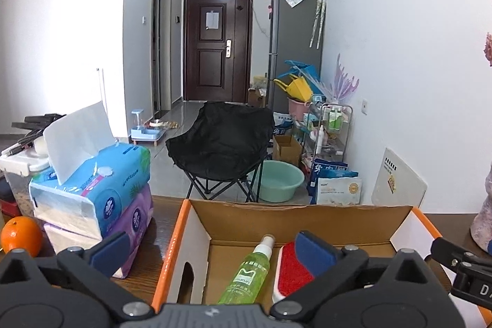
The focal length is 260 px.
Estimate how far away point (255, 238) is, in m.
0.328
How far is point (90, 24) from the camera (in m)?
2.098
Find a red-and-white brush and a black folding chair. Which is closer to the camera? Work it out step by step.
Red-and-white brush: at (291, 268), depth ≈ 24.6 cm
Black folding chair: at (225, 146), depth ≈ 155.2 cm
Depths: 24.6 < 155.2
Closer to the camera: red-and-white brush
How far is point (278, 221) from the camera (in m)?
0.314
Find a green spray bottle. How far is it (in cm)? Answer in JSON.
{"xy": [249, 275], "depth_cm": 25.3}
